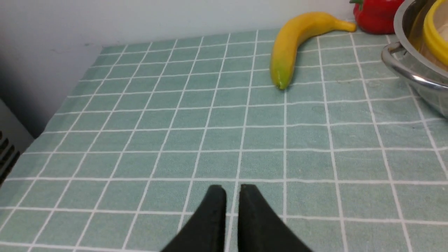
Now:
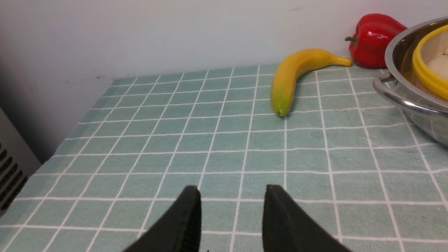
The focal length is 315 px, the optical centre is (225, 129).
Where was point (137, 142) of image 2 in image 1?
[129, 118]
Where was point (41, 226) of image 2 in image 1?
[34, 208]
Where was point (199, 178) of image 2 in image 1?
[195, 157]
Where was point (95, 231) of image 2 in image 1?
[90, 213]
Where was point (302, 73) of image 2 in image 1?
[303, 40]
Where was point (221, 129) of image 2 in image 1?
[217, 103]
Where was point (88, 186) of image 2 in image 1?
[80, 165]
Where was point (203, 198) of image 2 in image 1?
[200, 179]
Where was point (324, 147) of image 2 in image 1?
[325, 123]
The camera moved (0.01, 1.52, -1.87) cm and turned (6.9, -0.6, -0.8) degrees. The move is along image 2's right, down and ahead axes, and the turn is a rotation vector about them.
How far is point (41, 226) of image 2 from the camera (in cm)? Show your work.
Match in image 1: (34, 208)
Lens distortion: small
With the camera's turn undone = (34, 208) rotated by (-6.9, 0.6, 0.8) degrees = (30, 246)
Shift in y = 246 - 226 = 20 px
Pixels from centre = 246 - 129 = 117 px
Depth = (focal length * move down - pixels from centre * move ahead) / shift = (315 * 1.52 - 117 * (-1.87)) / 20 = (478.8 - (-218.79)) / 20 = 697.59 / 20 = 34.9 cm
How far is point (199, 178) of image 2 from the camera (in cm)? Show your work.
Match in image 1: (195, 157)
Lens distortion: small
With the camera's turn undone = (195, 157) rotated by (-6.9, 0.6, 0.8) degrees = (197, 195)
Shift in y = 195 - 178 = 17 px
Pixels from centre = 195 - 129 = 66 px
Depth = (focal length * move down - pixels from centre * move ahead) / shift = (315 * 1.52 - 66 * (-1.87)) / 17 = (478.8 - (-123.42)) / 17 = 602.22 / 17 = 35.4 cm
